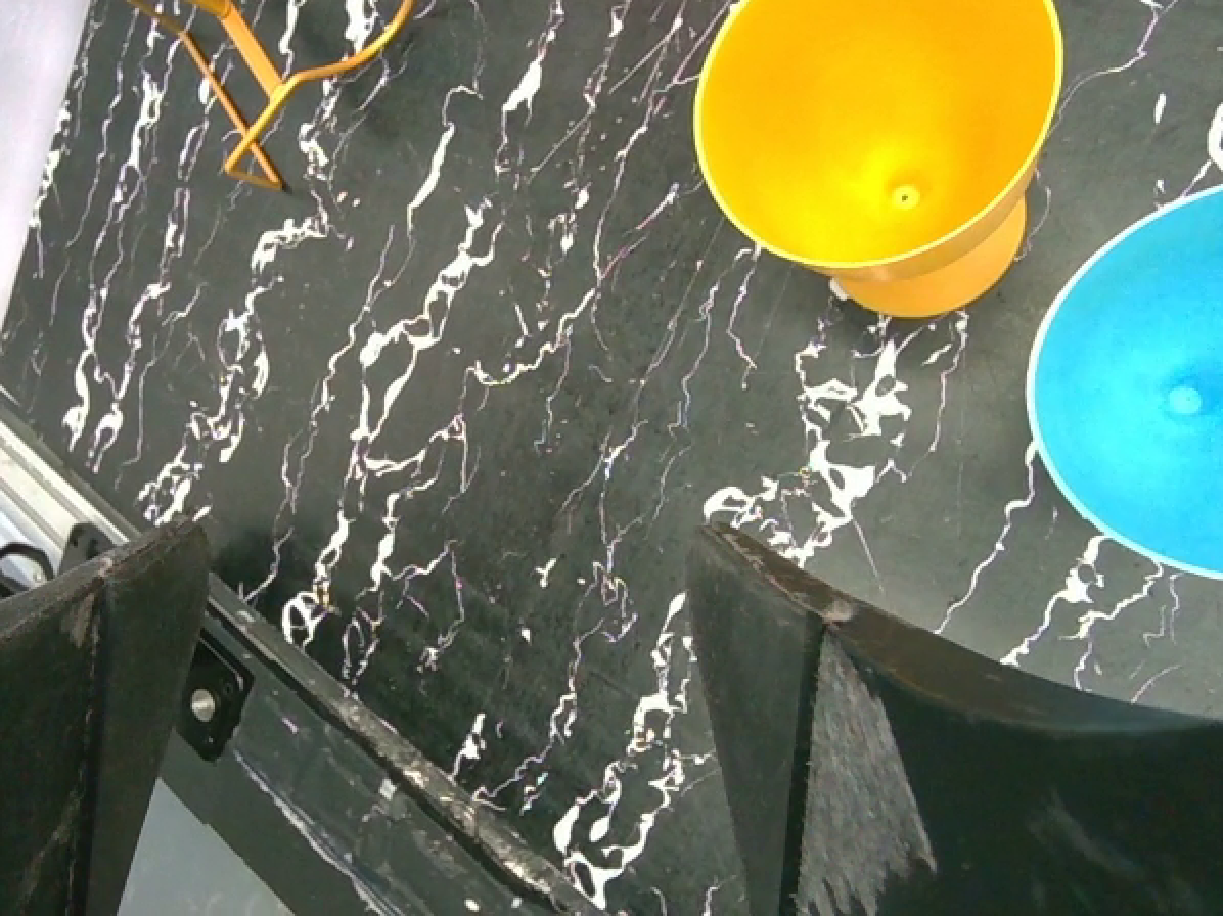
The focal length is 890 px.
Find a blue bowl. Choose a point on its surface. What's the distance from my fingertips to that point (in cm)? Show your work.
Where the fingertips would meet: pixel (441, 539), depth ≈ 14.9 cm
Blue bowl: pixel (1193, 344), depth ≈ 25.5 cm
Ahead = object depth - fingertip depth = 25.5 - 14.9 = 10.6 cm
Right of the fingertips ≈ 21.3 cm
Down from the fingertips ≈ -4.4 cm
Distance = sqrt(ahead^2 + right^2 + down^2) = sqrt(10.6^2 + 21.3^2 + (-4.4)^2) = 24.2 cm
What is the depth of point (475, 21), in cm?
46.6
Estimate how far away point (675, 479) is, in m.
0.410
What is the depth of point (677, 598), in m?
0.410
